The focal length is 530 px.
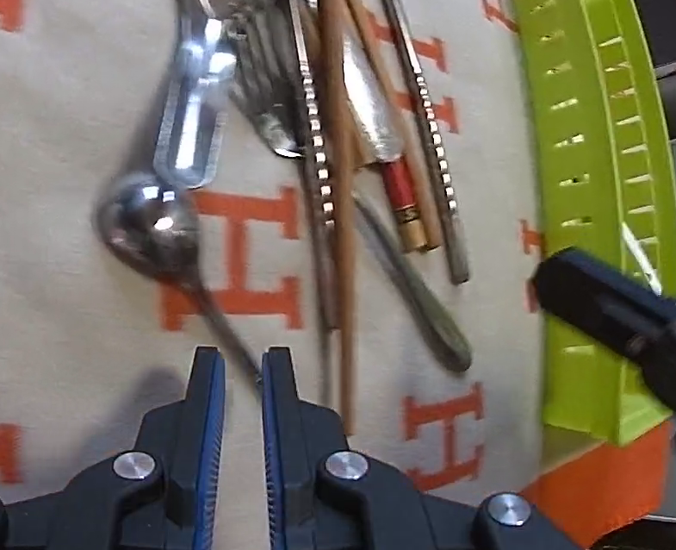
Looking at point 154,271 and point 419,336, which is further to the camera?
point 419,336

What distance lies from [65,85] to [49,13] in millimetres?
23

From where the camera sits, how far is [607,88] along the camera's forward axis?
0.323 m

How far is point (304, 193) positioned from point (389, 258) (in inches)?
1.58

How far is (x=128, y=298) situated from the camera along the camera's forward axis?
13.0 centimetres

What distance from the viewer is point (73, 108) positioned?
12.2 cm

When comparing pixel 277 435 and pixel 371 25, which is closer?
pixel 277 435

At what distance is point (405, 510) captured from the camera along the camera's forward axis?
0.234 feet

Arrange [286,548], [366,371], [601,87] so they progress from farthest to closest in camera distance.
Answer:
1. [601,87]
2. [366,371]
3. [286,548]

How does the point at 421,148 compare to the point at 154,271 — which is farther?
the point at 421,148

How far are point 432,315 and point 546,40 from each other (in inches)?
6.70

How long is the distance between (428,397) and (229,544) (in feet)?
0.294

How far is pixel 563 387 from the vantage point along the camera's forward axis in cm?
24.1

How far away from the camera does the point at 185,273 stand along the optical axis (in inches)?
5.47

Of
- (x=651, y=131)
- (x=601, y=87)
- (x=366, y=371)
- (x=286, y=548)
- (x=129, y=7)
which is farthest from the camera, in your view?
(x=651, y=131)

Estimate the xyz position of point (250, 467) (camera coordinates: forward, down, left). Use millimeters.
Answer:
(148, 57, 24)

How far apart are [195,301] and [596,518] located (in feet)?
1.014

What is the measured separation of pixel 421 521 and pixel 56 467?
3.72 inches

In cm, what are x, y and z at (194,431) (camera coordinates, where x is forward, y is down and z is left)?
(8.6, 2.7, 2.4)

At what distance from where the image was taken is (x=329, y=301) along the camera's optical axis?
16.8cm

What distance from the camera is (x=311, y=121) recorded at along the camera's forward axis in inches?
6.35

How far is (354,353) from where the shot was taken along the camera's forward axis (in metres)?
0.168

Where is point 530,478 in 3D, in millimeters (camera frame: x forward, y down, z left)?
(240, 102, -99)
